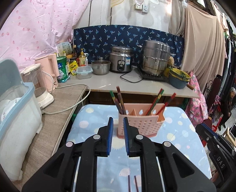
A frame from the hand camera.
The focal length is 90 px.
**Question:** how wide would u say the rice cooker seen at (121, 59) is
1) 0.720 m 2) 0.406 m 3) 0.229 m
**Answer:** 3

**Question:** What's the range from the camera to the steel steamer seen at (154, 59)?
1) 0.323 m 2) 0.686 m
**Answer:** 2

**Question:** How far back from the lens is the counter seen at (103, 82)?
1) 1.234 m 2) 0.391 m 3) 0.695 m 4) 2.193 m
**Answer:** 3

